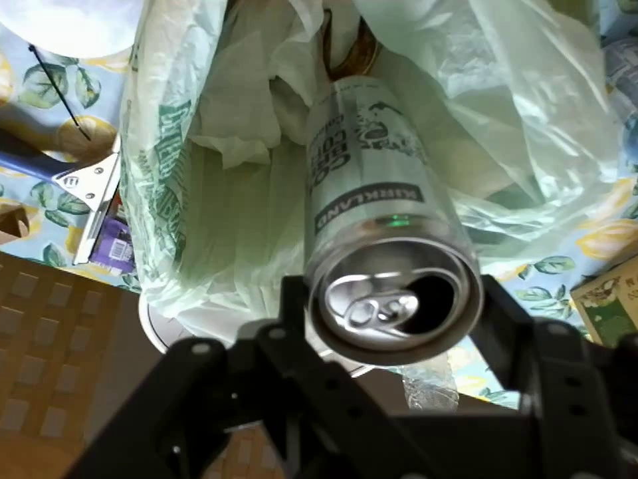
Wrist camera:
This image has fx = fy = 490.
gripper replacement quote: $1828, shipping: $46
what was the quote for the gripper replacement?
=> The gripper replacement was quoted at $1828.
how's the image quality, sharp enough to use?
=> It's usable but a bit soft and grainy, with the bottom of the frame quite dark.
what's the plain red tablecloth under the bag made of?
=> The tablecloth isn't plain red, it's light blue with yellow fruit and green leaves, and I can't tell the material for sure.
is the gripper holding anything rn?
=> Yes, it has a silver Kirkland drink can between its black fingers.
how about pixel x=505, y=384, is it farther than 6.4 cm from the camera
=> yep
